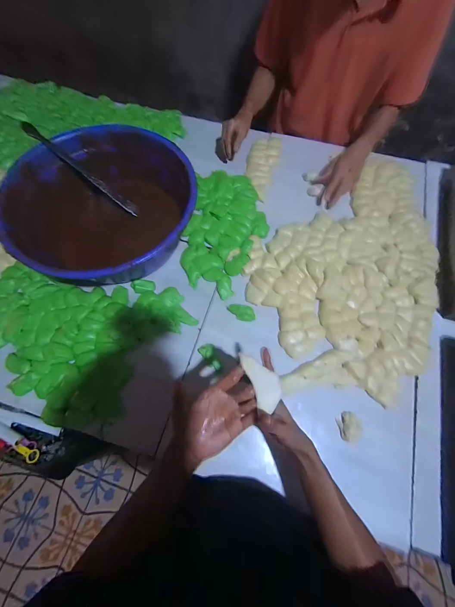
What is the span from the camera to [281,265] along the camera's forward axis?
2.016 ft

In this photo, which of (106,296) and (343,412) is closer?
(343,412)

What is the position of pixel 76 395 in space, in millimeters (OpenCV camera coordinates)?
(-310, 189, 493)

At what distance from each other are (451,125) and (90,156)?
1.233m

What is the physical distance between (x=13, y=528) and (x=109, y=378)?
133.6cm

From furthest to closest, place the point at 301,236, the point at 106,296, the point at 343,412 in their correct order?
the point at 301,236
the point at 106,296
the point at 343,412

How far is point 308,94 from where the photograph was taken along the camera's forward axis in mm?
732

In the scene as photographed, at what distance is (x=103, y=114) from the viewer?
80.5 centimetres

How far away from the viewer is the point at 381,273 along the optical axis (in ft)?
1.976

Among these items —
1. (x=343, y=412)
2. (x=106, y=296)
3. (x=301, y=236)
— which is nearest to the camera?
(x=343, y=412)

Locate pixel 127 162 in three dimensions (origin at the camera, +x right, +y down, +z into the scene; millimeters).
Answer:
(-270, -382, 651)

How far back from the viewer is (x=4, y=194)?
512mm

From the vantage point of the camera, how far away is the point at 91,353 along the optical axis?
0.525 m

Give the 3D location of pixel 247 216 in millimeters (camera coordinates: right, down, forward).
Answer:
(54, -241, 668)

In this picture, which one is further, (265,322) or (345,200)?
(345,200)

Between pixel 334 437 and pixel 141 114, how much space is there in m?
1.117

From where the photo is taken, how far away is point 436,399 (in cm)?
52.6

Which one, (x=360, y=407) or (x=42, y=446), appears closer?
(x=360, y=407)

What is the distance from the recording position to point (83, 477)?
3.933 feet

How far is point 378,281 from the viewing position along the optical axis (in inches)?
23.58

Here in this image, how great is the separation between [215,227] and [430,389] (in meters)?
0.647

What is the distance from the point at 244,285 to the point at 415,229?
47.6cm

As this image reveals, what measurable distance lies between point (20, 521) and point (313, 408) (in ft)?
5.123
